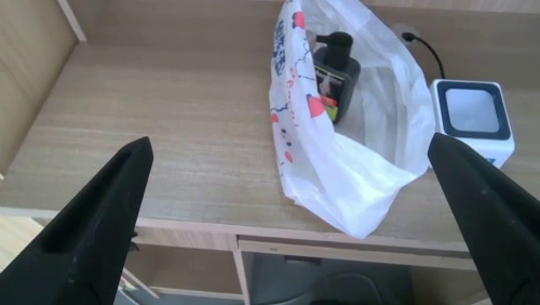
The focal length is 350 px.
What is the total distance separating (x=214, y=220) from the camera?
399 mm

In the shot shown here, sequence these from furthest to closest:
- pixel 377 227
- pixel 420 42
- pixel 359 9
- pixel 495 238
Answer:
pixel 420 42, pixel 359 9, pixel 377 227, pixel 495 238

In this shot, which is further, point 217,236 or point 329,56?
point 217,236

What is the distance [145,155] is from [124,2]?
610 millimetres

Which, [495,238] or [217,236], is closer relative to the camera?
[495,238]

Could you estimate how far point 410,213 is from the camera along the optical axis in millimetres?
419

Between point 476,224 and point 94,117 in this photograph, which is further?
point 94,117

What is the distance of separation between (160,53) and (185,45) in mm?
41

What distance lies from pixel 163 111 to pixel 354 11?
0.973 ft

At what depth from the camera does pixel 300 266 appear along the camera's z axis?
1012 mm

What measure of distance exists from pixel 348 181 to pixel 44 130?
1.313 ft

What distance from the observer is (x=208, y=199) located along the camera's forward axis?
0.414 meters

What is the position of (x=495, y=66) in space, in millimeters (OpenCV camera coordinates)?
(345, -131, 565)

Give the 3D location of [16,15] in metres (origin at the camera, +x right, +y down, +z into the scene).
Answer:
(-0.327, -0.176, 0.451)

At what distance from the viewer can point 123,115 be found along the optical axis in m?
0.484

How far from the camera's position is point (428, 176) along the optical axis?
0.449m

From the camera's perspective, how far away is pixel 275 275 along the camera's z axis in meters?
0.992

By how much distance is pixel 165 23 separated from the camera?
0.601 m

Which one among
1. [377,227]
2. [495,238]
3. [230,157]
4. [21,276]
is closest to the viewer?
[21,276]

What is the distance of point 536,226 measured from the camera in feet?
0.296

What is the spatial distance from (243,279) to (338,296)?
0.376 m

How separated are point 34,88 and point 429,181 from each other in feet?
1.793

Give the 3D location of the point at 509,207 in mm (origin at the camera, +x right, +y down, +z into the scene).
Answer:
(62, 14, 95)
